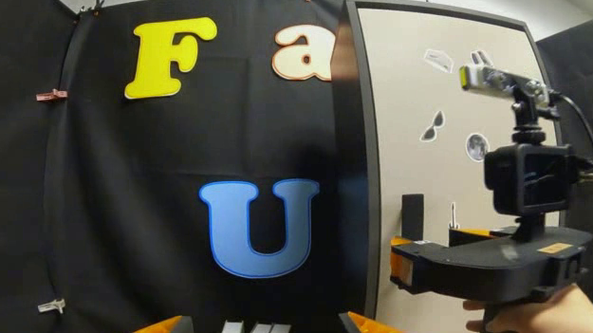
The handle located at (412, 215) appears at a camera distance of fifteen inches.
Looking through the camera, the spot at (416, 97) is about sixteen inches away.
Looking through the camera, the spot at (83, 214) is about twenty-seven inches away.
The vector from the handle located at (412, 215) to the spot at (201, 193) has a length of twenty-two inches.
In this image, the depth of the tall cabinet located at (445, 144) is roughly sixteen inches.
The Euclidean distance from the spot at (317, 77) to the tall cabinet located at (445, 144) measures twenty-two inches.
The estimated depth of the spot at (125, 305) from the camera is twenty-seven inches.
